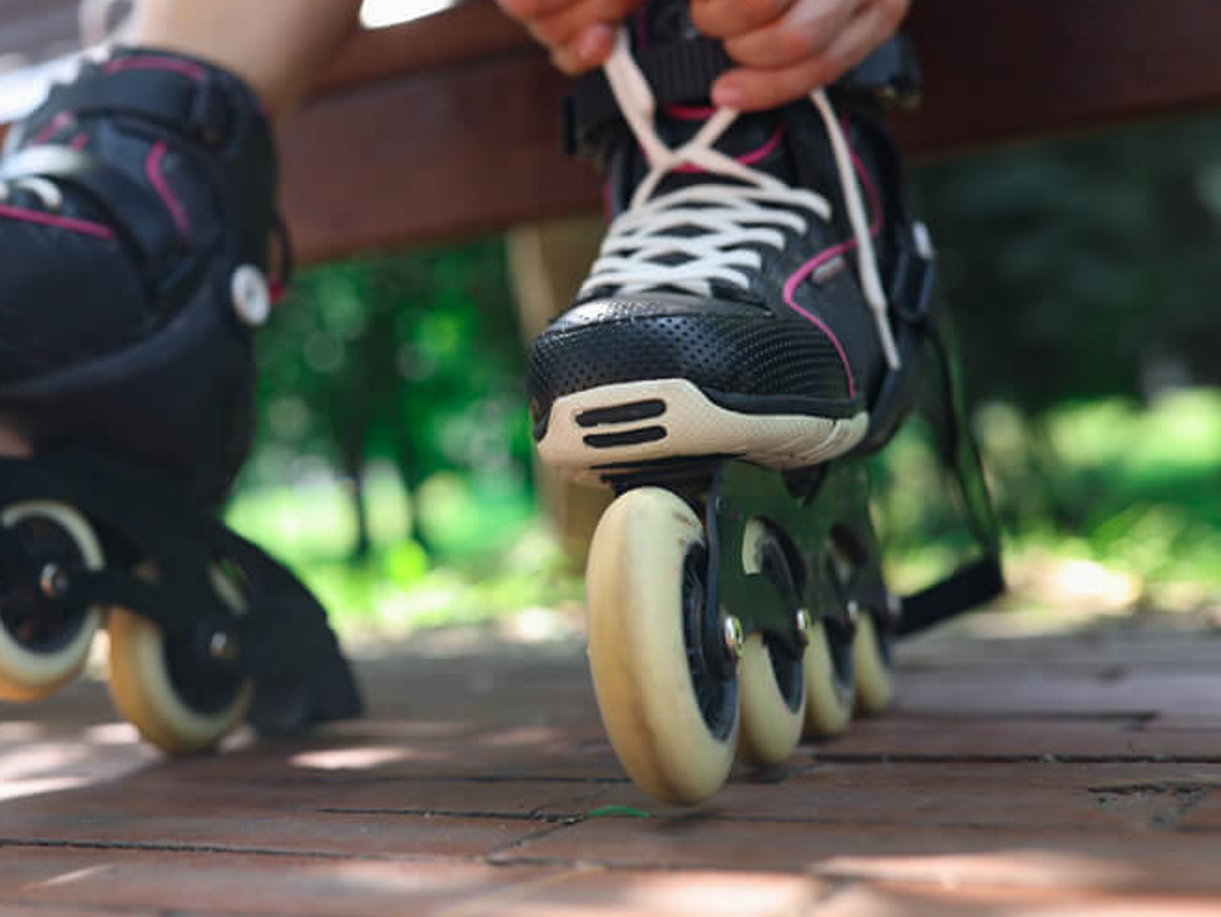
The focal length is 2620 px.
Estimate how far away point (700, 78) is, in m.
0.815
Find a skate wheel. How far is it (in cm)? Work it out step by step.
Position in the image: (659, 646)
Endpoints: (633, 490), (681, 802)
Size in the image = sqrt((681 - 633)**2 + (802 - 490)**2) = 316 px
True size ~ 8.2 cm
Distance from the camera = focal length * true size / size in the image = 2620 * 8.2 / 316 = 68.0 cm
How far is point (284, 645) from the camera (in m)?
0.931
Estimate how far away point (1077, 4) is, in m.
1.034
